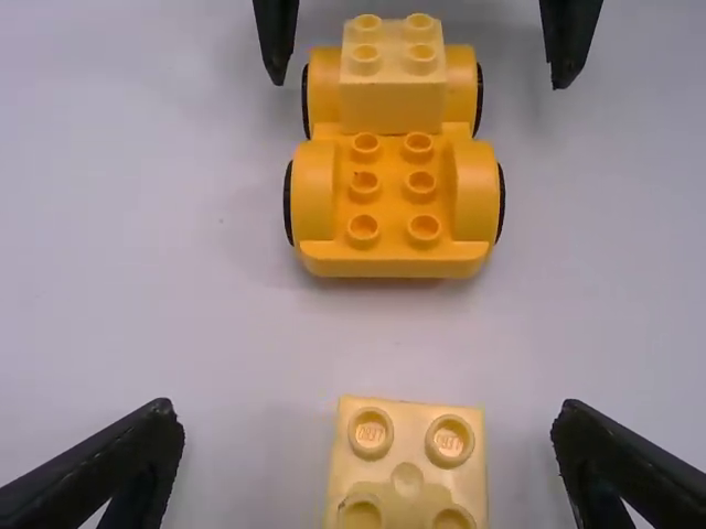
Q: As the camera sees it, on which side, left or right, is the block @ (408, 462) free to be touched without a sideways swipe also catching the wheel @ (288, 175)?
A: Right.
Q: If a visual-servo error is the wheel's pixel position minus the block @ (408, 462)'s, does the x part of that error point right or left?
A: Left.
